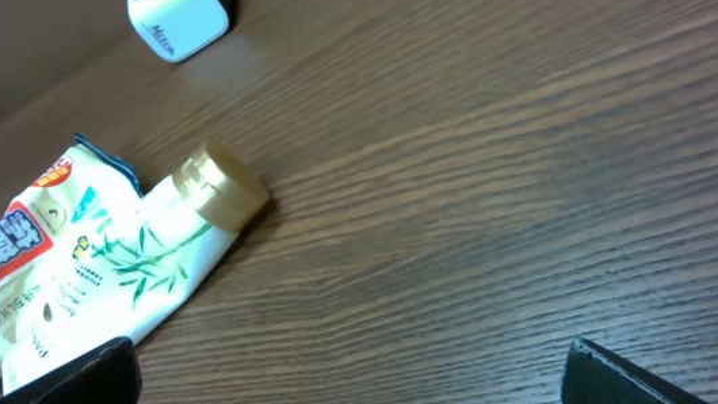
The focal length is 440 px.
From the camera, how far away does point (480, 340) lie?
16.3 cm

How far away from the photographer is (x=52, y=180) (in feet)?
1.048

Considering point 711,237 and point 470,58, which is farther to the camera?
point 470,58

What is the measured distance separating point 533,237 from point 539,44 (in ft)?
0.352

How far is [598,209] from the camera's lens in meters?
0.166

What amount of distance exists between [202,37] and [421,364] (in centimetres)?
38.1

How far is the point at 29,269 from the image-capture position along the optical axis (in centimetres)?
30.7

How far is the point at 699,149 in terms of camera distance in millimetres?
159

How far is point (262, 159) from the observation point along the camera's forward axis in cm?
28.8

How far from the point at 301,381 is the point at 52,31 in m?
0.672

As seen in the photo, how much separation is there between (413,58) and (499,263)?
0.471ft

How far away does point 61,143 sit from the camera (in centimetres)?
50.6

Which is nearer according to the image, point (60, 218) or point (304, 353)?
point (304, 353)

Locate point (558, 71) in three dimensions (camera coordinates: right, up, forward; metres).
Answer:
(0.094, 0.061, 0.207)

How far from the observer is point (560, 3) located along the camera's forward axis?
22.8cm

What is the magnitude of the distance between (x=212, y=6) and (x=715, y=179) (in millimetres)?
400

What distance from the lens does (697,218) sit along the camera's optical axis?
0.148m

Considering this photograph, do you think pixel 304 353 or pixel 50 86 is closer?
pixel 304 353

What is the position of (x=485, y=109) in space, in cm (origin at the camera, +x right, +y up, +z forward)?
(6.2, 4.6, 21.7)

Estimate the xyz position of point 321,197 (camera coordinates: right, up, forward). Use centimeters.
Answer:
(-2.1, 0.3, 24.2)

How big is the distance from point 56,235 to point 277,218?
0.190 meters

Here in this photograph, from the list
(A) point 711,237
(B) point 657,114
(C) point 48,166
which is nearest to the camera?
(A) point 711,237

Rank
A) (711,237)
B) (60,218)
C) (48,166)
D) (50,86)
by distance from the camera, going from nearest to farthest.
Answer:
(711,237) < (60,218) < (48,166) < (50,86)
